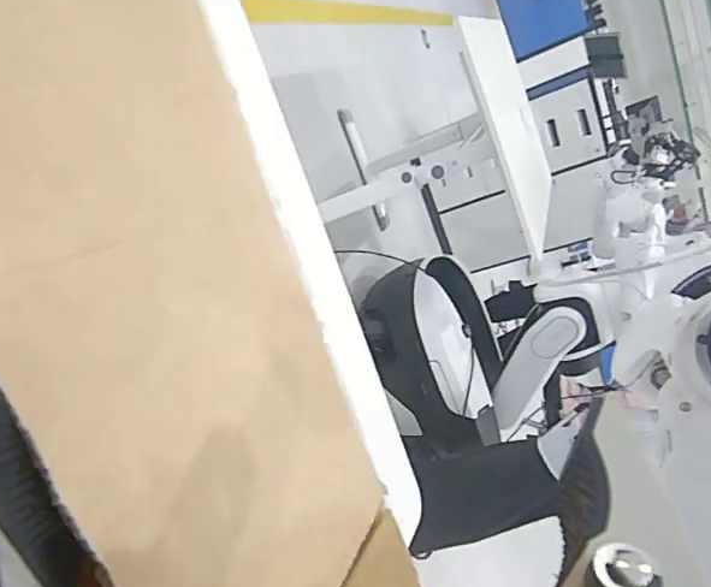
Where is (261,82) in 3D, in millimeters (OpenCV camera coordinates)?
(-89, -197, 561)

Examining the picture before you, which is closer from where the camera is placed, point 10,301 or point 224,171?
point 10,301

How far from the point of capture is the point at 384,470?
60.3 cm

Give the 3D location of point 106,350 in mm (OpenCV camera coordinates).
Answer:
(-52, 12, 116)

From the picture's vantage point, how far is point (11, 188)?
106 millimetres

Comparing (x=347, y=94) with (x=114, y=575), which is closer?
(x=114, y=575)

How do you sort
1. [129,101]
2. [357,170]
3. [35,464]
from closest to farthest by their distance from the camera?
[35,464], [129,101], [357,170]

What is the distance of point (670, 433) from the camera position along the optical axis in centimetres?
38.7

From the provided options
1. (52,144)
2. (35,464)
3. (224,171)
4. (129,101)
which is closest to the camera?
(35,464)

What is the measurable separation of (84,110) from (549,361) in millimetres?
1902

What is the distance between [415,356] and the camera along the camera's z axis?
180.3 cm

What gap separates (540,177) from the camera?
192.0 centimetres

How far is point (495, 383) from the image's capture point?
201.5 cm

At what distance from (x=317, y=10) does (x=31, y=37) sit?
256.8 centimetres

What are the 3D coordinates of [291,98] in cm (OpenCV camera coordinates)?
(-21.7, -65.6, 202.3)

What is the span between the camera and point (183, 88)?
0.546 ft

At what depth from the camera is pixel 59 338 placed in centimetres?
10.5

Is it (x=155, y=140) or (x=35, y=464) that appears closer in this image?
(x=35, y=464)

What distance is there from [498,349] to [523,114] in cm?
80.9

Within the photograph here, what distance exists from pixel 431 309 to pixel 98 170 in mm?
1765

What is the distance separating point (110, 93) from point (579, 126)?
2.897m

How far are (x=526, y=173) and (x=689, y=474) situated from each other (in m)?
1.348

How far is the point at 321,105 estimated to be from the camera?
2236 mm
